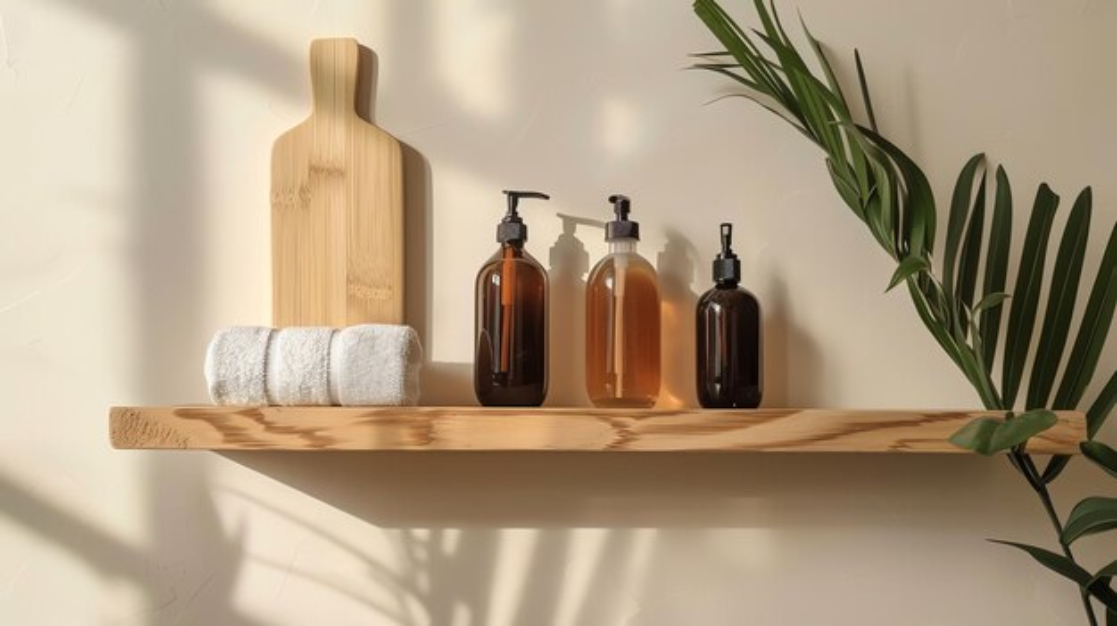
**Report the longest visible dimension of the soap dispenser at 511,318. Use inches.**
8.0in

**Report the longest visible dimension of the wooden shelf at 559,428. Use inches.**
34.2in

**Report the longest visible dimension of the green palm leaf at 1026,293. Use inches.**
8.4in

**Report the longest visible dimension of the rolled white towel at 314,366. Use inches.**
7.7in

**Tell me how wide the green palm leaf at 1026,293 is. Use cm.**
2.6cm

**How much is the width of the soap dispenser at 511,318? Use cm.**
6.8cm

